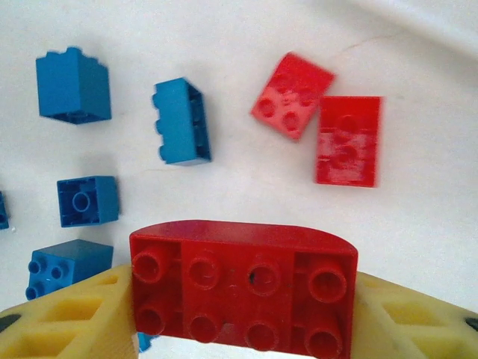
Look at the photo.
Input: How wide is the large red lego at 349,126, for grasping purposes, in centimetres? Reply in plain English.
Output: The breadth of the large red lego at 349,126 is about 3.0 cm.
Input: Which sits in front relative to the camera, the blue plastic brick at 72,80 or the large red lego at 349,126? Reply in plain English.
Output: Depth-wise, of the blue plastic brick at 72,80 and the large red lego at 349,126, the nearer is the large red lego.
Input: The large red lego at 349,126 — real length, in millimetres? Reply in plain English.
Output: Lengthwise, the large red lego at 349,126 comes in at around 47 mm.
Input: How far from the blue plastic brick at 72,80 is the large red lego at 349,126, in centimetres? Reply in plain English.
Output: The distance separating the large red lego at 349,126 and the blue plastic brick at 72,80 is roughly 17.0 cm.
